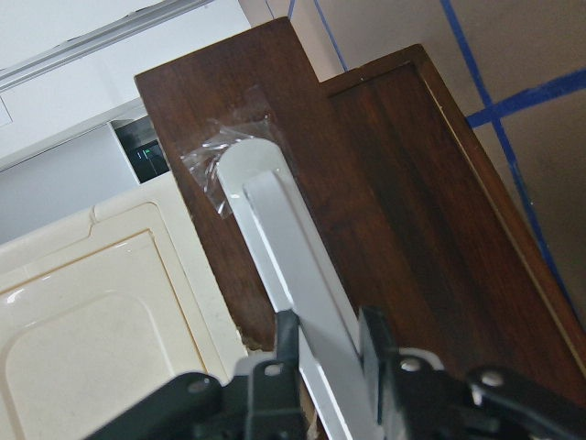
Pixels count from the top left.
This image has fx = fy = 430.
Input: You're trying to reach the white bar at (294,274). Move left or right?
Output: left
